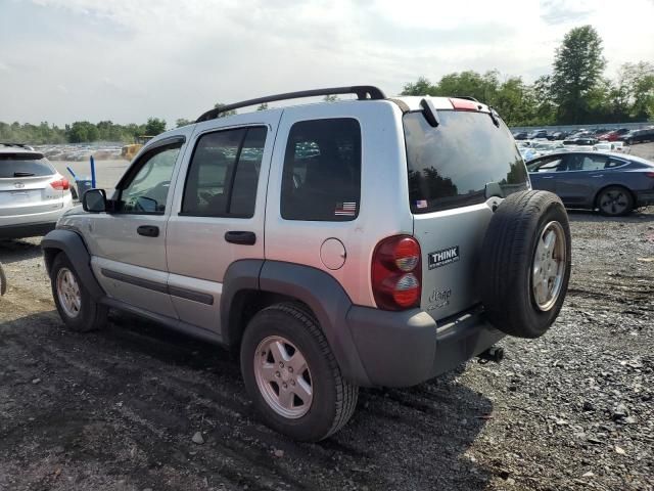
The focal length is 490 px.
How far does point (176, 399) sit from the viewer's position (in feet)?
11.4

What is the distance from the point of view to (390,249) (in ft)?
7.97

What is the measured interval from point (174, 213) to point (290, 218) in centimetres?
119

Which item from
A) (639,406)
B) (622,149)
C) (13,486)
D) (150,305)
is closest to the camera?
(13,486)

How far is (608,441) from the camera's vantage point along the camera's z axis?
9.35 feet

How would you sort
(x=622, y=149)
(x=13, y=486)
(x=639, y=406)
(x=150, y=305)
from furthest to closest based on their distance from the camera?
(x=622, y=149) → (x=150, y=305) → (x=639, y=406) → (x=13, y=486)

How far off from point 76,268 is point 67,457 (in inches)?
82.9

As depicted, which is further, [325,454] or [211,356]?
[211,356]

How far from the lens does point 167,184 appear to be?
3.75m

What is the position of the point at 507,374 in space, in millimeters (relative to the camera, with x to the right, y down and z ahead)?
(1356, 972, 3695)

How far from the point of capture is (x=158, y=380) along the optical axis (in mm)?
3777

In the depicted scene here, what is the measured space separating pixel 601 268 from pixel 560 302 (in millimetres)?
3923

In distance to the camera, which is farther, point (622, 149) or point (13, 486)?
point (622, 149)

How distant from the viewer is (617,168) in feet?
35.4

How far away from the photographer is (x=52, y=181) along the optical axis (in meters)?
8.19

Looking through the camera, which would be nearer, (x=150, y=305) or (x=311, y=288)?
(x=311, y=288)

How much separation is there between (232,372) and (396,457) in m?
1.58

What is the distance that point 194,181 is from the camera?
3541 millimetres

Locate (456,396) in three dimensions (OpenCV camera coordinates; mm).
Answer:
(898, 1048, 3416)

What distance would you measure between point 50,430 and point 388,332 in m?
2.33

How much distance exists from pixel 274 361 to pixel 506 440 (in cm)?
146

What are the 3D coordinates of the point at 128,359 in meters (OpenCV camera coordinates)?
(-1.69, 0.97, 4.18)

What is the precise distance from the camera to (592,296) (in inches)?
212
